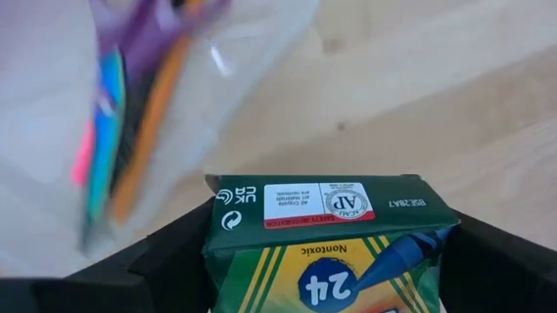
| point 312,144 camera range | 204 millimetres |
| camera range to point 288,7 | 189 millimetres |
| depth to point 68,24 | 177 millimetres |
| estimated depth of point 549,27 | 206 millimetres |
| estimated depth of point 236,266 | 77 millimetres |
| camera depth of point 554,229 | 231 millimetres |
| depth reading for point 505,165 | 219 millimetres |
